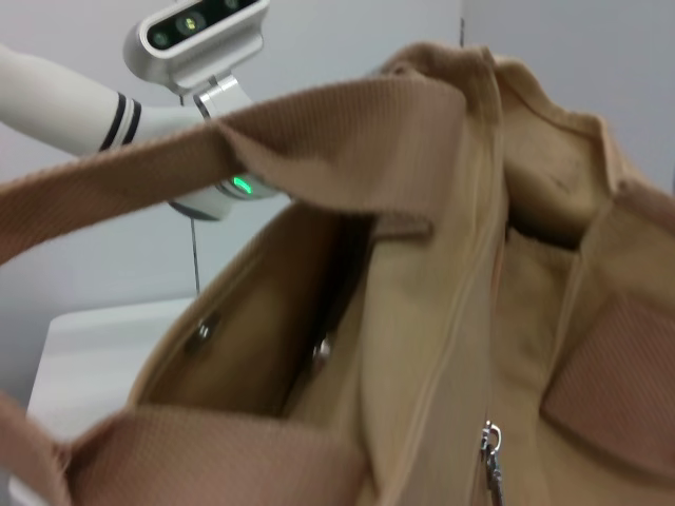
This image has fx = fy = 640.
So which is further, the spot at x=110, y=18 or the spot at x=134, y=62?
the spot at x=110, y=18
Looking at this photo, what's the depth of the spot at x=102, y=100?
19.0 inches
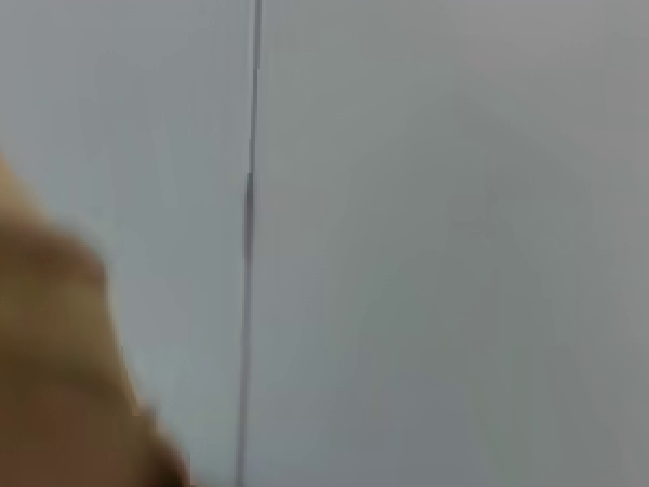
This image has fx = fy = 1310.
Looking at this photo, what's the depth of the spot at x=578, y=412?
24.7 inches
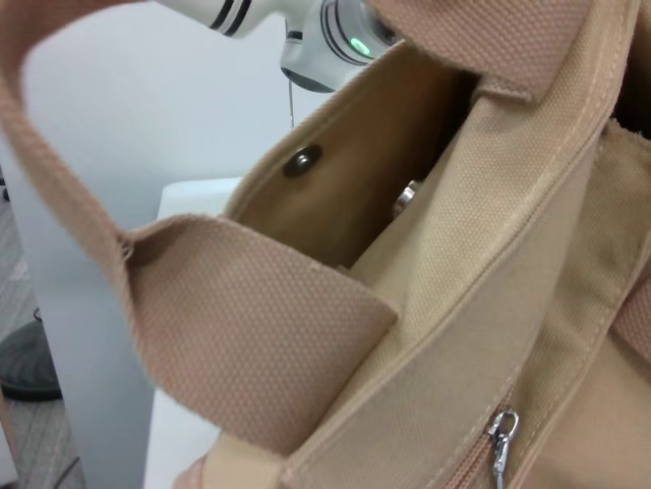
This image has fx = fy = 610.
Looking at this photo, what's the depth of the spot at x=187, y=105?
32.7 inches
